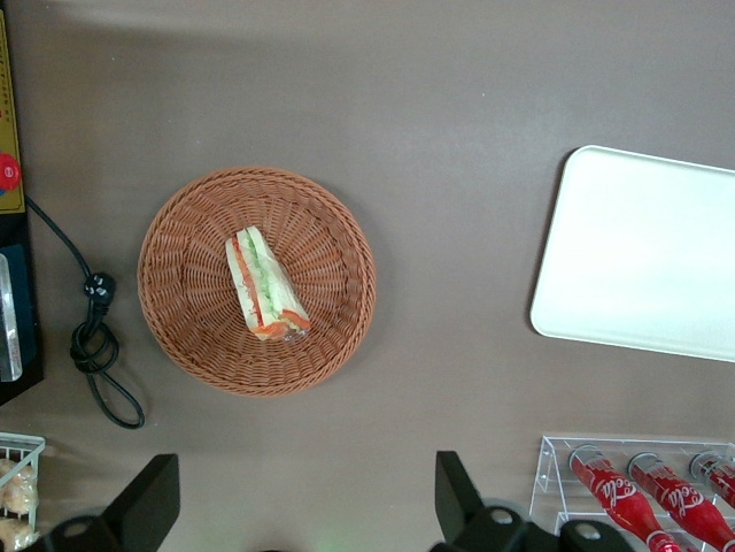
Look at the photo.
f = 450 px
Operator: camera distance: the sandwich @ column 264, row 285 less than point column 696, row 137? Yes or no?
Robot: yes
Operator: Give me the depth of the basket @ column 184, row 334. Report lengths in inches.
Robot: approx. 22.3 inches
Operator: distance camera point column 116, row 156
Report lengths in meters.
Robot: approx. 0.564 meters
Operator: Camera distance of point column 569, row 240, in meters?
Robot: approx. 0.611 meters
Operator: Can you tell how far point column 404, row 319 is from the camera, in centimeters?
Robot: approx. 62.2 centimeters
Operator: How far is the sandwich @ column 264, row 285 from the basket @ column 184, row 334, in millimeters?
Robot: approx. 143 millimeters
